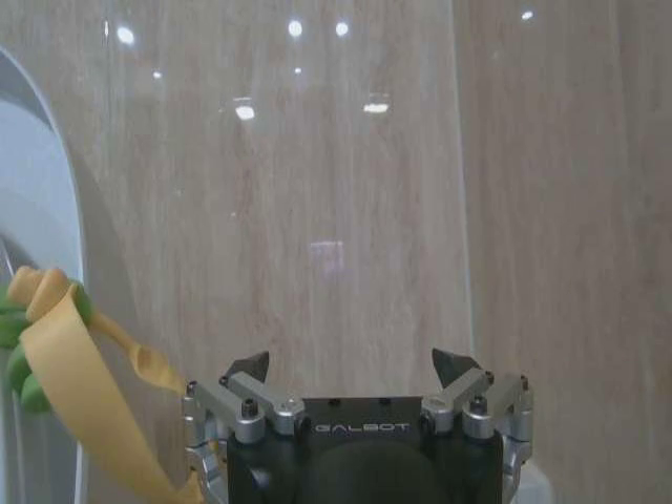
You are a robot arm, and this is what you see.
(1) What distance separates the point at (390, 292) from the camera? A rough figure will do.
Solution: Estimated at 24 inches.
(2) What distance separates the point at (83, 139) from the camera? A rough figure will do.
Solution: Estimated at 24 inches.
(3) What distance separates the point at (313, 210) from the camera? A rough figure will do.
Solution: Estimated at 24 inches.
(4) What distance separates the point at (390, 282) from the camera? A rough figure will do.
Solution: Estimated at 24 inches.
